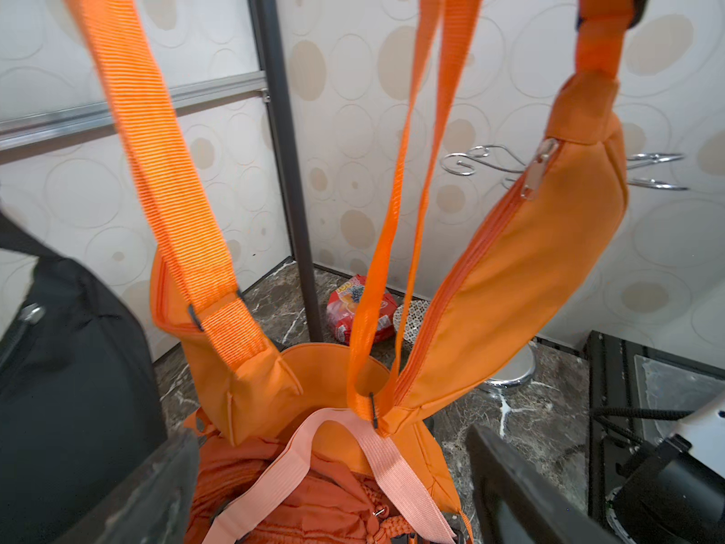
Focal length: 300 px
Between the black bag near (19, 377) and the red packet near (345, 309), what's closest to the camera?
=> black bag
